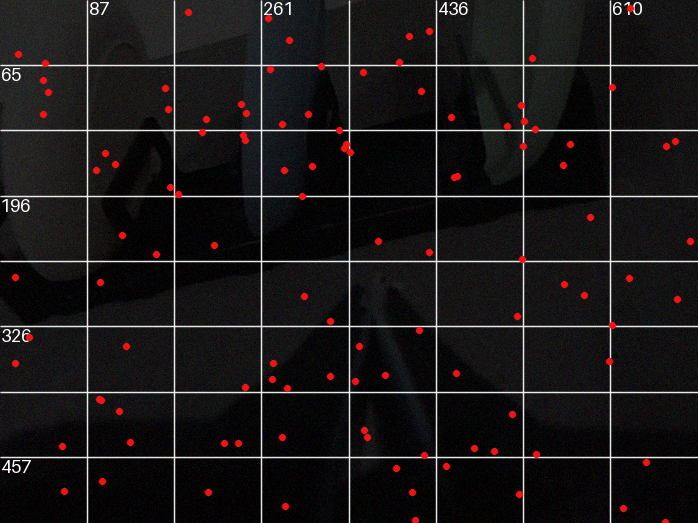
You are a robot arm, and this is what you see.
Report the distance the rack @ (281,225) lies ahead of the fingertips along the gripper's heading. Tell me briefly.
Something like 24.1 cm.
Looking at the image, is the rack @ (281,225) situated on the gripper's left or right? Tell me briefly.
Left!
